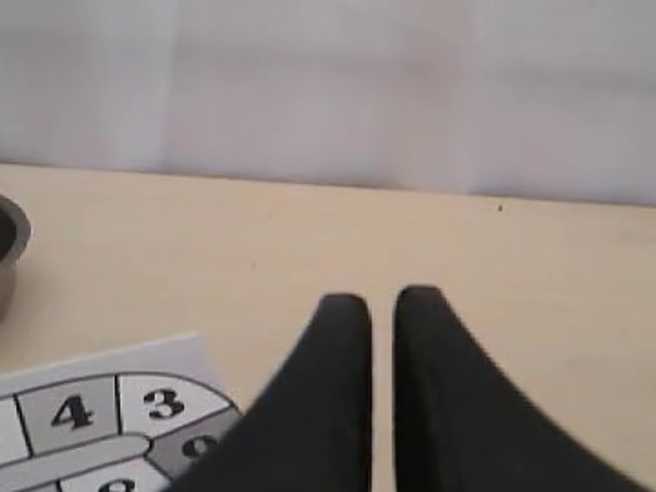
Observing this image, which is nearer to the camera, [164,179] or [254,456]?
[254,456]

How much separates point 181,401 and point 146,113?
312 millimetres

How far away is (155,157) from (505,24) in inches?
11.89

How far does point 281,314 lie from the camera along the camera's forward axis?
0.560 meters

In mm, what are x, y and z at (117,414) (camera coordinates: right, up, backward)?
(-106, -84, -471)

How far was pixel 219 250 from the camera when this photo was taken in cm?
62.8

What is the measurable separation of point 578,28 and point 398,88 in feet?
0.480

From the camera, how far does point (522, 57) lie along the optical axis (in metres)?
0.688

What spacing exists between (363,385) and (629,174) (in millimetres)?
685

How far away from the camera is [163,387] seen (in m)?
0.490

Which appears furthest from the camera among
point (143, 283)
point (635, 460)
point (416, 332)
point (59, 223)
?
point (59, 223)

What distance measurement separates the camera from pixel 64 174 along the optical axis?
72.6cm

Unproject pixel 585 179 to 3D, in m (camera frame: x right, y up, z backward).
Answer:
(0.212, 0.055, -0.735)

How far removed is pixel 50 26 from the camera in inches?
27.08

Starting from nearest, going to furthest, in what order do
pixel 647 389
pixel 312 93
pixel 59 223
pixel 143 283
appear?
pixel 647 389 < pixel 143 283 < pixel 59 223 < pixel 312 93

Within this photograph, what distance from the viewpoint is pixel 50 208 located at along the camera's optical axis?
671 millimetres

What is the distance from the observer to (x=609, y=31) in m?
0.677

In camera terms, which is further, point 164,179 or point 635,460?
point 164,179

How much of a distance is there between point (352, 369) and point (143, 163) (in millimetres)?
670

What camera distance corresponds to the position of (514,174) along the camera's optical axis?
735 mm

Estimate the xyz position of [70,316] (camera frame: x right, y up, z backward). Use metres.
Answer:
(-0.153, -0.041, -0.546)

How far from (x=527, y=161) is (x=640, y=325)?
19.5 centimetres

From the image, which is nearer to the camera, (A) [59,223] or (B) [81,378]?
(B) [81,378]
